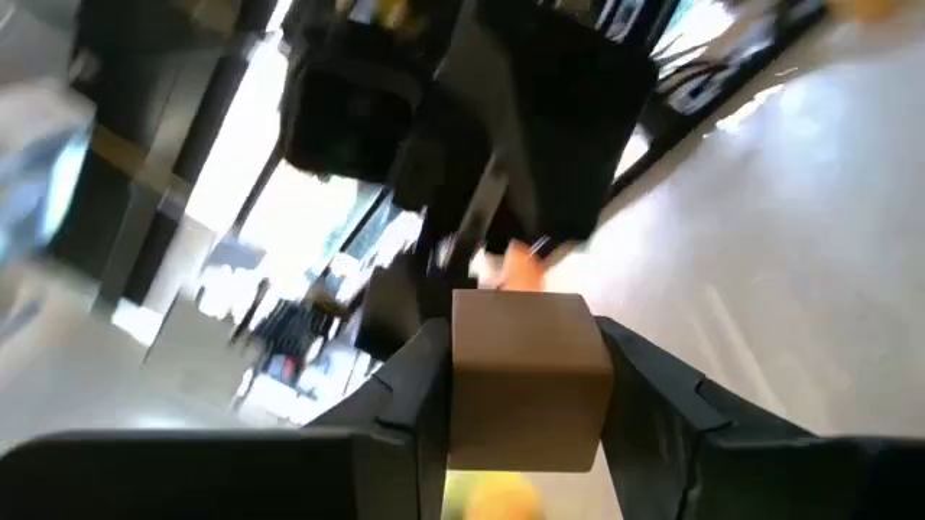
To fit around the tan block near (531, 358), the fingers should spread 1.2 inches.
In camera coordinates, the tan block near (531, 358) has a depth of 3.3 inches.
